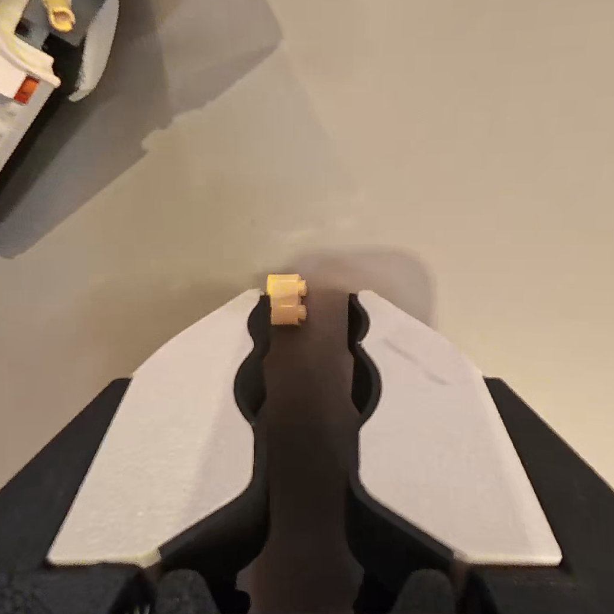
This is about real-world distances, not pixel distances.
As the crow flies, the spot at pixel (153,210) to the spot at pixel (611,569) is 16cm.
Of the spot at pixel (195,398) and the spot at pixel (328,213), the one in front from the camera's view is the spot at pixel (195,398).
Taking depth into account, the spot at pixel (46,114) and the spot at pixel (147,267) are 5cm apart.
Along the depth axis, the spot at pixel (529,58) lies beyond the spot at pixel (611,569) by 9cm.
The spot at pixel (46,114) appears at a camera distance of 13cm.
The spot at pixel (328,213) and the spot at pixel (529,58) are 8cm apart.
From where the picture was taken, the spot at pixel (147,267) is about 17cm away.
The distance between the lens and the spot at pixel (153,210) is 17cm.
